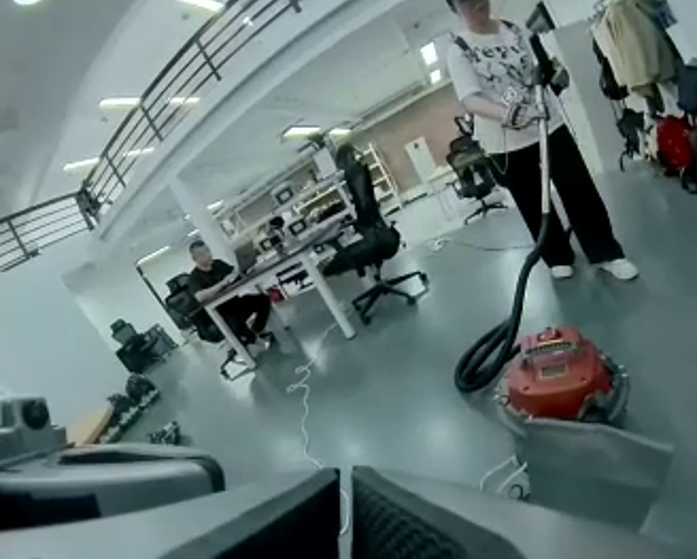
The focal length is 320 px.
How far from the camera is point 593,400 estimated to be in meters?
0.538

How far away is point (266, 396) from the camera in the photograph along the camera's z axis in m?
2.230

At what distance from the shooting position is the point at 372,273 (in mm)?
2647

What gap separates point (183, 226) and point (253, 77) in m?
4.476

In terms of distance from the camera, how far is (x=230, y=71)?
3.396 meters

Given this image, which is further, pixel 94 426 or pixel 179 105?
pixel 179 105

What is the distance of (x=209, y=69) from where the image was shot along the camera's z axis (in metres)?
3.778

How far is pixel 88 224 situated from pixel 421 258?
231.56 inches

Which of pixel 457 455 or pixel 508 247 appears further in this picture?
pixel 508 247

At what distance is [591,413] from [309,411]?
1.542 meters

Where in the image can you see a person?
(521, 128)

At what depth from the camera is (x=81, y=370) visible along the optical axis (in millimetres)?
3075

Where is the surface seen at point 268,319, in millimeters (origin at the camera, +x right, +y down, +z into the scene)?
(-885, 441, 3479)

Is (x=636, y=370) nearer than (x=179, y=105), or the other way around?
(x=636, y=370)

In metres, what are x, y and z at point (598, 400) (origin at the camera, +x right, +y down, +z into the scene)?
(0.519, 0.239, 0.540)

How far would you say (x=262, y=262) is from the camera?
8.980 ft

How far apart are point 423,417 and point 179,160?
455.9 centimetres

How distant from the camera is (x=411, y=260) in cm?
344.1
